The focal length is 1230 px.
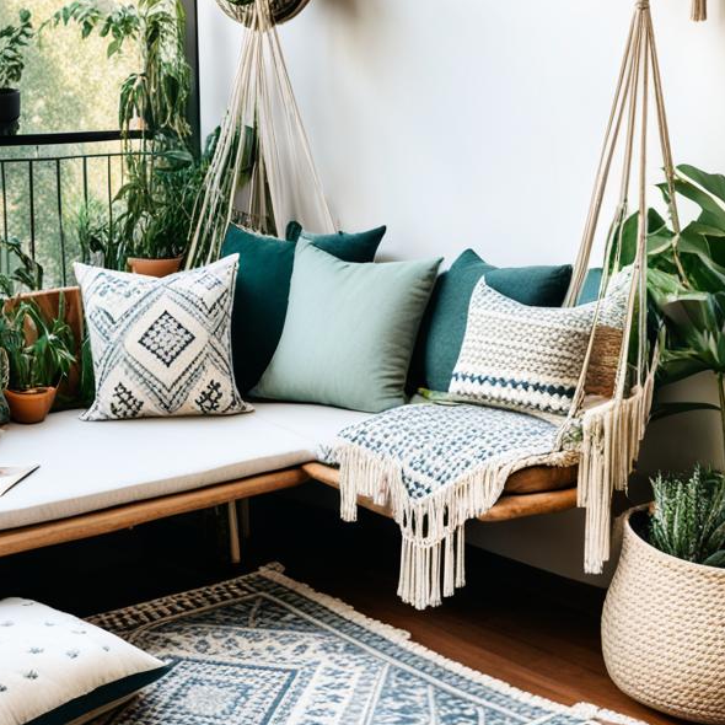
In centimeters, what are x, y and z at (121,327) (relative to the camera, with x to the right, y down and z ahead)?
(-67, -10, 336)

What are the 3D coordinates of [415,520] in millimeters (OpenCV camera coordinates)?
(121, 360, 2863)

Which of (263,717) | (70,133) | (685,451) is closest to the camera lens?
(263,717)

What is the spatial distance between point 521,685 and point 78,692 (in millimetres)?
1009

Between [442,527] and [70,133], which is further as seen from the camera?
[70,133]

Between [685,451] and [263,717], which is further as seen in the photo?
[685,451]

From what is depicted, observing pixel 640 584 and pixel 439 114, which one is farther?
pixel 439 114

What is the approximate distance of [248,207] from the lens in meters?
4.18

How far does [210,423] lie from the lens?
11.0 feet

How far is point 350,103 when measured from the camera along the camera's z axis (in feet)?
12.6

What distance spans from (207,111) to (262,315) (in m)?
1.08

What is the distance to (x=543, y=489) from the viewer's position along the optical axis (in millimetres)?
2815

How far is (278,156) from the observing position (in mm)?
4076

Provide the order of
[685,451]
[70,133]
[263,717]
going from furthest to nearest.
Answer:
[70,133] > [685,451] > [263,717]

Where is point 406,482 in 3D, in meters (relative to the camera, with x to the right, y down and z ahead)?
(0.10, 0.27, 2.88)

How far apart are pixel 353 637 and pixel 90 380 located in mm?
1095

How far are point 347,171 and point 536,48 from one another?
834 millimetres

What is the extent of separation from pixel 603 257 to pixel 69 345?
5.07 ft

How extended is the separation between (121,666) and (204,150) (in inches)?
78.8

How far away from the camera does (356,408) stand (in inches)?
134

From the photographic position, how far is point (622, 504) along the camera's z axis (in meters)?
3.24

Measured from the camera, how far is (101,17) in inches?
151

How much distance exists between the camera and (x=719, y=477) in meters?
2.81
